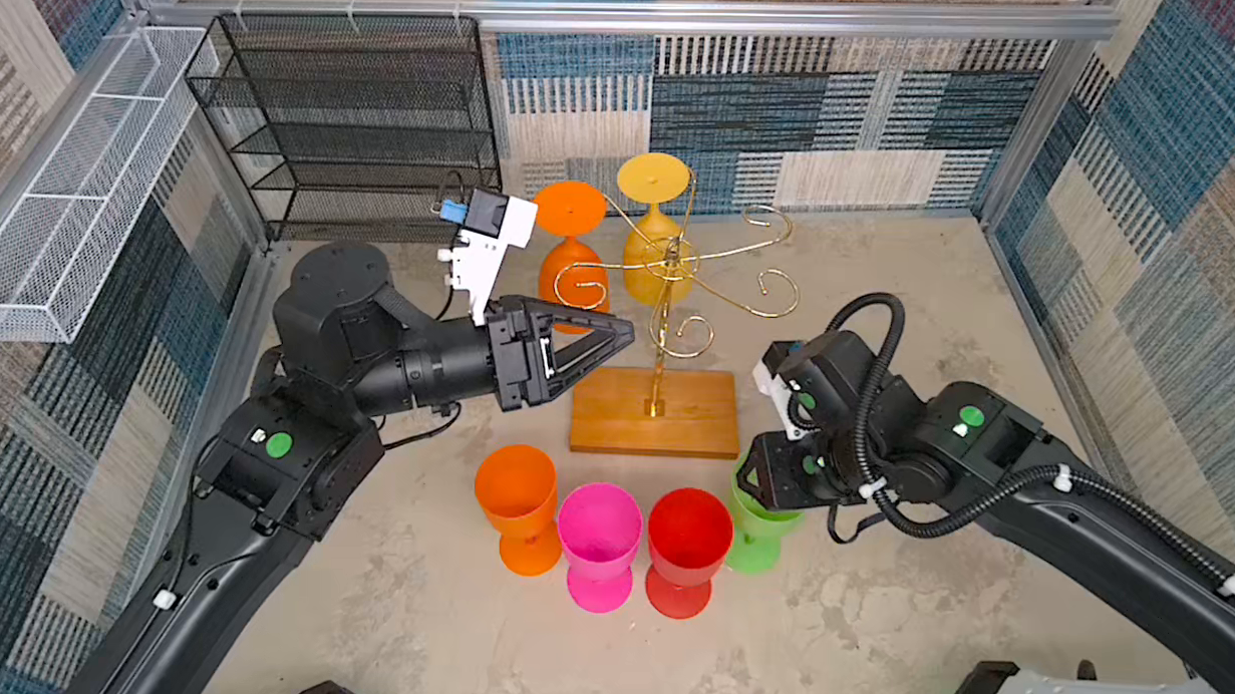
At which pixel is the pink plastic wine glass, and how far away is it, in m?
(601, 525), 0.816 m
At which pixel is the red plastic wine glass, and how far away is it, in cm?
(690, 530), 78.0 cm
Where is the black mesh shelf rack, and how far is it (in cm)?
(302, 101), 107.7 cm
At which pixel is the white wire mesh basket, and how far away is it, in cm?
(37, 280), 71.3 cm
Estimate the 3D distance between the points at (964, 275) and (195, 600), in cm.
109.4
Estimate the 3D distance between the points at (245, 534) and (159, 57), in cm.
75.9
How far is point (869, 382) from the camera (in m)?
0.555
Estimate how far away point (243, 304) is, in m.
1.195
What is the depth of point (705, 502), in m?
0.761
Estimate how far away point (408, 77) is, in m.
1.067
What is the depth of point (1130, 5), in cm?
94.0
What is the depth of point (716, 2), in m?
0.988
